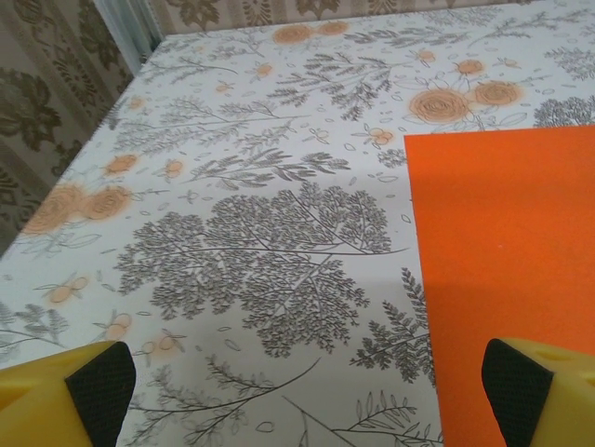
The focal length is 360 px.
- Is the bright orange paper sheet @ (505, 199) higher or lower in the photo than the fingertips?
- higher
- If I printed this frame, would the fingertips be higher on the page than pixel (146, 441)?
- yes
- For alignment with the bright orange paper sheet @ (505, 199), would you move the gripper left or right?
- right
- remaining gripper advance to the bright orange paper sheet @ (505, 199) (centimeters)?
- 12 centimeters
